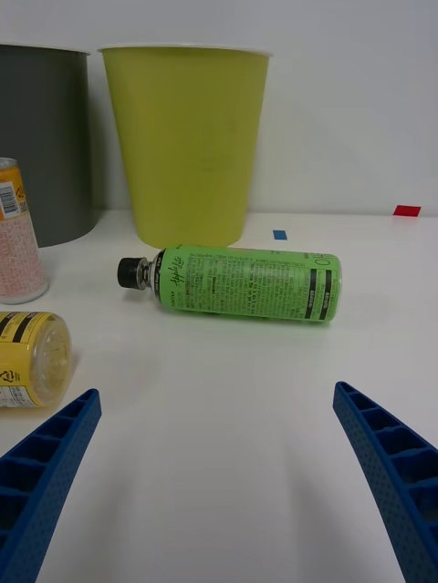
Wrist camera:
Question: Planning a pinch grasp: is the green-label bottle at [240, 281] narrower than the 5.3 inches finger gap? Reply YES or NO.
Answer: YES

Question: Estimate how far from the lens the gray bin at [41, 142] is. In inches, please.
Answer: It's about 16.5 inches away.

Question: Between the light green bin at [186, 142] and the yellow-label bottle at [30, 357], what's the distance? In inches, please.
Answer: Best guess: 11.2 inches.

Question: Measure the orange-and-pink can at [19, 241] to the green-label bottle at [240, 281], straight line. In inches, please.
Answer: Approximately 8.3 inches.

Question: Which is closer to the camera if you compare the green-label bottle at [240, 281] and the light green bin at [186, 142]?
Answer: Closer: the green-label bottle

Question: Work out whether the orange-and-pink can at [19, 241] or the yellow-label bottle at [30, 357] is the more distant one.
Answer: Farther: the orange-and-pink can

